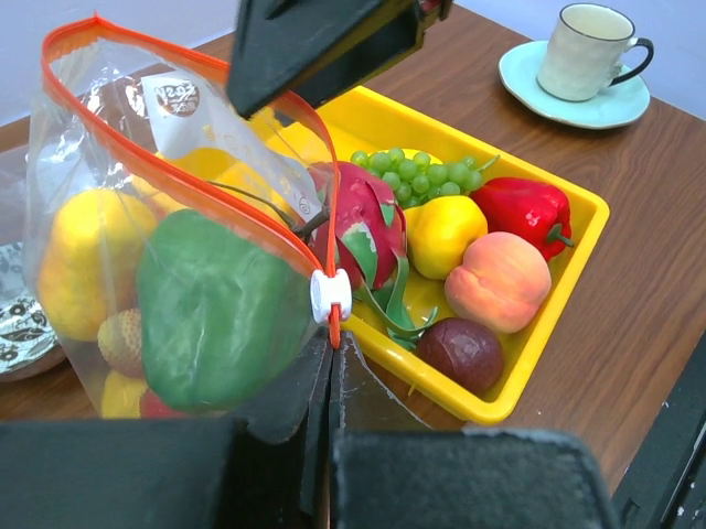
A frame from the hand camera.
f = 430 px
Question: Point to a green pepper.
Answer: (221, 313)

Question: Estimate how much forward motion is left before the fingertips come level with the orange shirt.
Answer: I can't spot any orange shirt.

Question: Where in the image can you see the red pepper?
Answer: (530, 208)

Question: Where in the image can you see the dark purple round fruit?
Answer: (463, 349)

